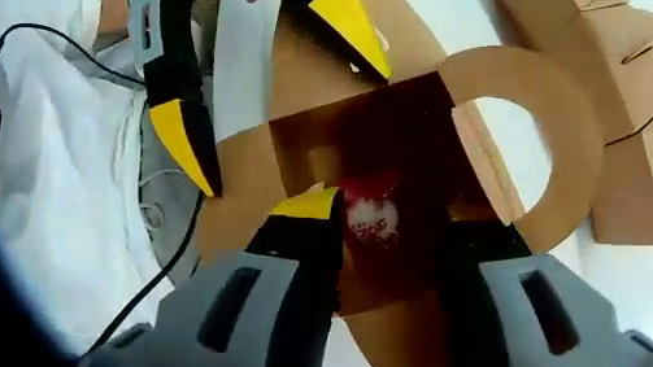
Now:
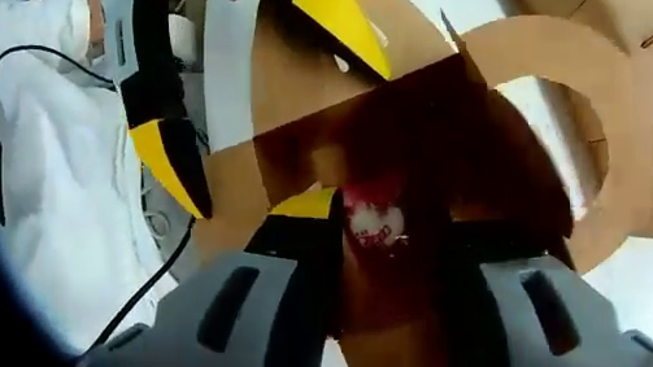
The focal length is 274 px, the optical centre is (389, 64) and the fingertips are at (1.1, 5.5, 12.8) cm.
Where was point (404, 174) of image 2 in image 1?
[401, 167]
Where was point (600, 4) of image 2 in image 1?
[585, 25]
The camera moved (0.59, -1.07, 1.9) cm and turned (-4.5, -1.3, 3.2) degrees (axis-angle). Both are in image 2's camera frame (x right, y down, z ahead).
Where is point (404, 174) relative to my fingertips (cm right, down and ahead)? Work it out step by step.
Match in image 1: (401, 167)
Lens distortion: small
Corrected for the turn = (401, 167) rotated by (4.5, 1.3, -3.2) degrees = (412, 142)
Parallax in y = 142 − 174 = -32 px
Pixels from centre = 142 − 64 = 78 px
Depth = (focal length × move down − pixels from centre × move ahead) / parallax = (274 × (-1.07) − 78 × 1.9) / (-32) = (-293.18 − 148.2) / (-32) = -441.38 / (-32) = 13.8 cm
Right of the camera ≈ 0.8 cm
Down from the camera ≈ 5.9 cm
From the fingertips = (right, down, depth) − fingertips = (0.8, 5.9, 13.8) − (1.1, 5.5, 12.8) = (-0.3, 0.4, 1.0) cm
Between the fingers? maybe
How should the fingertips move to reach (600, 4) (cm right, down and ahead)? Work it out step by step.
Match in image 1: (585, 25)
Lens distortion: too large to triangulate
Estimated depth ≈ 13.4 cm
Right of the camera ≈ 13.6 cm
Down from the camera ≈ -3.8 cm
From the fingertips = (right, down, depth) − fingertips = (13.6, -3.8, 13.4) − (1.1, 5.5, 12.8) = (12.5, -9.3, 0.6) cm
Between the fingers? no
